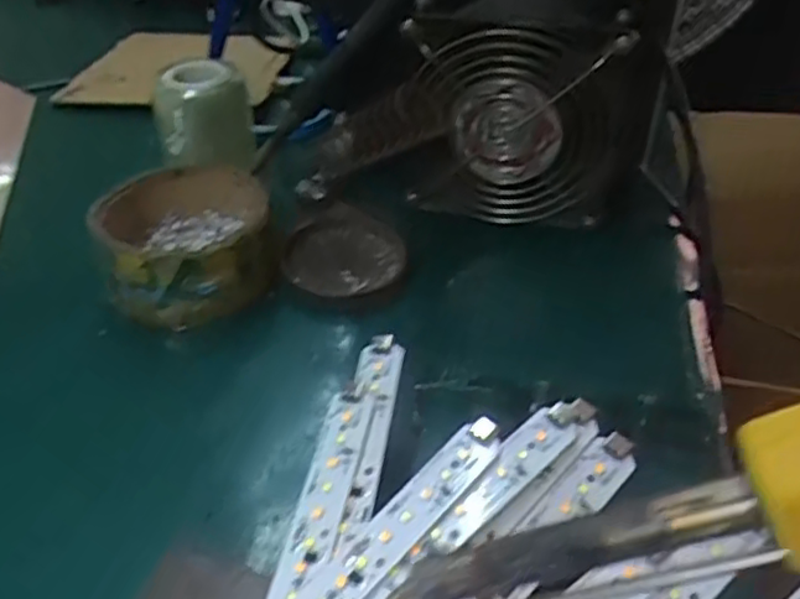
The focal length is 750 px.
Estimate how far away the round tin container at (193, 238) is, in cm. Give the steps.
Edges: (94, 242), (277, 242)
Physical size ~ 9.4 cm
Size in pixels = 277 - 94 = 183 px
Distance from the camera = focal length * physical size / size in pixels = 750 * 9.4 / 183 = 38.5 cm
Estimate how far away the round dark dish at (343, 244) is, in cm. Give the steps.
Edges: (281, 259), (406, 258)
Physical size ~ 6.6 cm
Size in pixels = sqrt((406 - 281)**2 + (259 - 258)**2) = 125 px
Distance from the camera = focal length * physical size / size in pixels = 750 * 6.6 / 125 = 39.6 cm
